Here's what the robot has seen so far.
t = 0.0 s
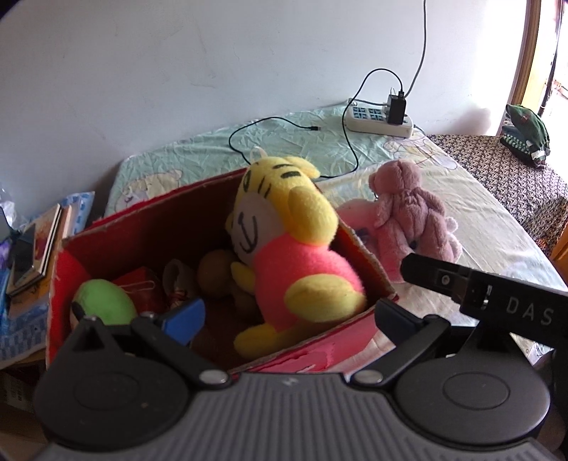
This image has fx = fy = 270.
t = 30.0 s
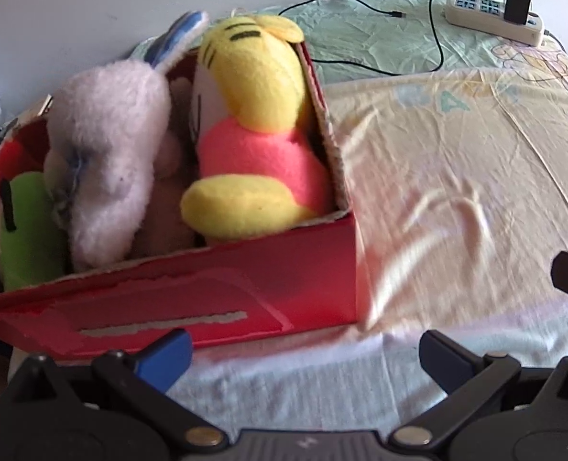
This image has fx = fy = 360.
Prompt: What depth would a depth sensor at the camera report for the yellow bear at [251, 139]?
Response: approx. 17.2 centimetres

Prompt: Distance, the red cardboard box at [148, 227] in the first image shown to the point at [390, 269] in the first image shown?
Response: approx. 26.5 centimetres

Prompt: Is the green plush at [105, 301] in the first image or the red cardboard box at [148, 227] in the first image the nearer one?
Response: the green plush

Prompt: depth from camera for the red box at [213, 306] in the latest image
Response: approx. 18.9 centimetres

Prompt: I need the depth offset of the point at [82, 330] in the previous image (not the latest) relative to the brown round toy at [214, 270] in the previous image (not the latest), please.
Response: approx. -21.1 centimetres

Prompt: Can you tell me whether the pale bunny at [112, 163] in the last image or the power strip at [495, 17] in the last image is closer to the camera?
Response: the pale bunny

